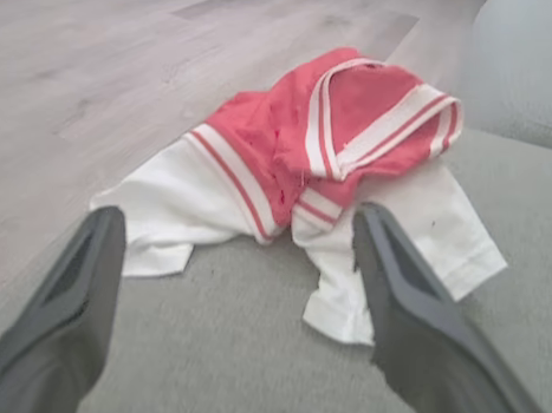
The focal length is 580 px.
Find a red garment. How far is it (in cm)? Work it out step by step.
Pixel: (352, 122)
Edges: (239, 191), (411, 74)
Size in the image = sqrt((411 - 239)^2 + (191 - 74)^2) = 208 px
Real size ≈ 12.9 cm
Distance = focal length * real size / size in the image = 580 * 12.9 / 208 = 36.0 cm
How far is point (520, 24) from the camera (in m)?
1.096
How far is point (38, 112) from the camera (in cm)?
125.7
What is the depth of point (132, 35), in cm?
175.6
